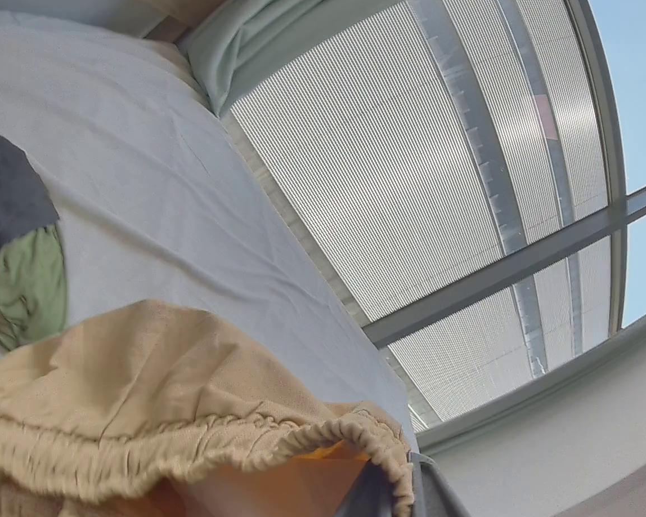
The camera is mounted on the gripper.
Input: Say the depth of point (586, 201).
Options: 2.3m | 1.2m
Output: 1.2m
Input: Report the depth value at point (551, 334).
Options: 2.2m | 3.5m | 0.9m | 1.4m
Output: 1.4m
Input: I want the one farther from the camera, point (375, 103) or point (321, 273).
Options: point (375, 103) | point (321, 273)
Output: point (321, 273)
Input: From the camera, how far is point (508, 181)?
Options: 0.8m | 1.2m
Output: 1.2m
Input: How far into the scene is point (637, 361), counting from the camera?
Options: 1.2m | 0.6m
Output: 1.2m
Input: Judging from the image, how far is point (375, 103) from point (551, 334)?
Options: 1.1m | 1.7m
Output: 1.7m
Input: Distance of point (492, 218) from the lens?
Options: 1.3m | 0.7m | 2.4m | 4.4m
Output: 1.3m
